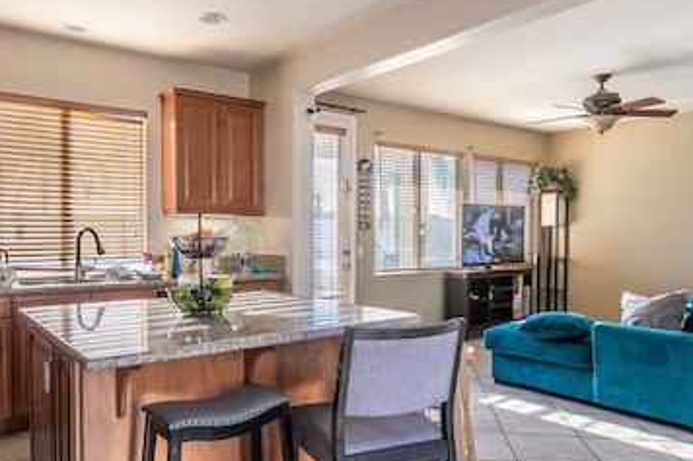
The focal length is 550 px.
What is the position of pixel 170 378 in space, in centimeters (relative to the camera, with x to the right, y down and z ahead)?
(-68, 57, 208)

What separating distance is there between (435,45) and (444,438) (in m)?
2.45

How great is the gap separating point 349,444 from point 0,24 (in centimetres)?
394

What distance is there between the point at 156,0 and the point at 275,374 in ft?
8.42

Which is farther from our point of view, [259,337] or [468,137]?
[468,137]

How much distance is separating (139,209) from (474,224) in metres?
4.28

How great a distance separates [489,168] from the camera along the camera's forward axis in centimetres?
753

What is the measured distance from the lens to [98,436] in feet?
6.30

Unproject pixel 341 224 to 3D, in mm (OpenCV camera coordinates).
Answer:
(-57, -54, 5883)

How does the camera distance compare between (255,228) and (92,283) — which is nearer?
(92,283)

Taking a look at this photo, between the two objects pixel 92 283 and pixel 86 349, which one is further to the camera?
pixel 92 283

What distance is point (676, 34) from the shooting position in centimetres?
423

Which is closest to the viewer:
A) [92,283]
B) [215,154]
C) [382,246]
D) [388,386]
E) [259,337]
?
[388,386]

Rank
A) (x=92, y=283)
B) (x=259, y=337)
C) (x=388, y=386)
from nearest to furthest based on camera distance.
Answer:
(x=388, y=386) → (x=259, y=337) → (x=92, y=283)

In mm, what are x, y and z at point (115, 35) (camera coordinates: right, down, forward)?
(-1736, -1455, 4147)

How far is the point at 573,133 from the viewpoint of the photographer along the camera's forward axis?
7.92m

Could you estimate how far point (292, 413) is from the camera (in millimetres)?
2027

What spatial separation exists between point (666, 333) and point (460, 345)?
8.25 ft

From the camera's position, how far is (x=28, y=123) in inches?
161

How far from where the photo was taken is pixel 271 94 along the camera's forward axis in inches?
191

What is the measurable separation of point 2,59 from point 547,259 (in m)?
7.00

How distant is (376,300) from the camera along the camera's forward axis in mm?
6171

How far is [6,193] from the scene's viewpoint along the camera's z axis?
13.1 feet
